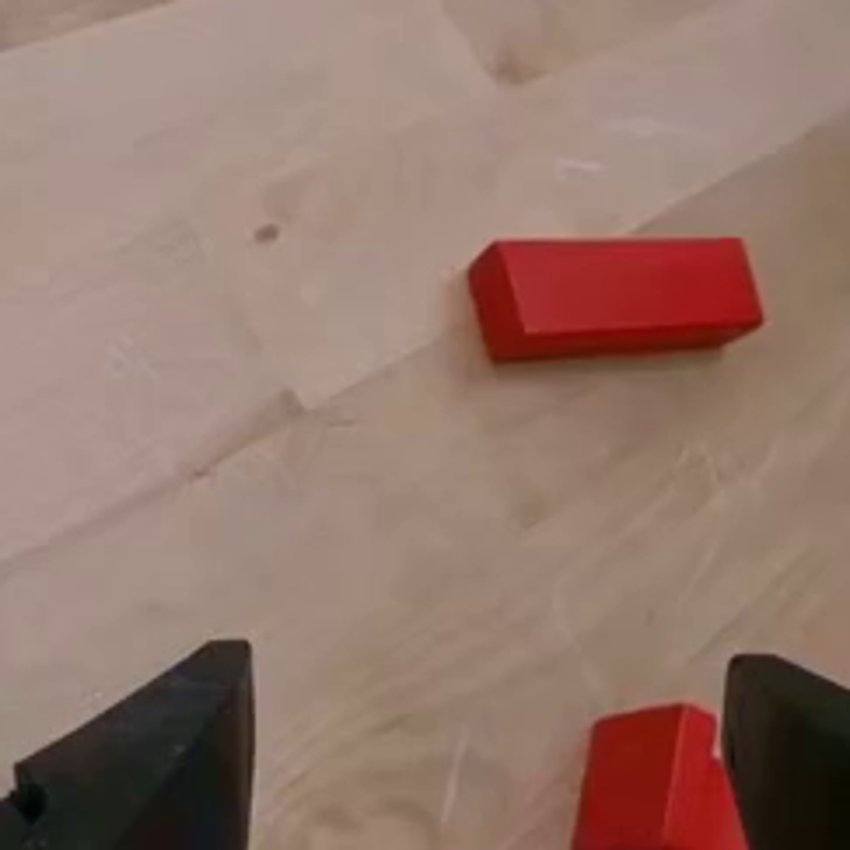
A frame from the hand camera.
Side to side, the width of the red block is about 3 cm.
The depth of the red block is 27 cm.
